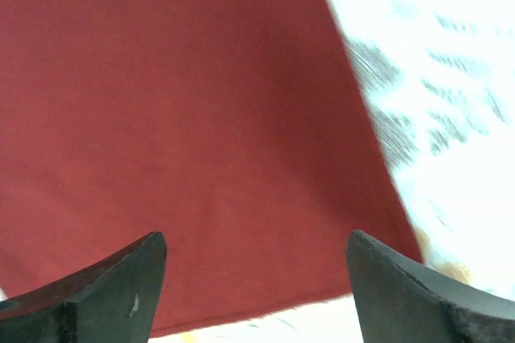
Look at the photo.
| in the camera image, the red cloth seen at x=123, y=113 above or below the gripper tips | Above. |
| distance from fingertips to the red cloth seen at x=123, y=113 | 21.6 cm. |
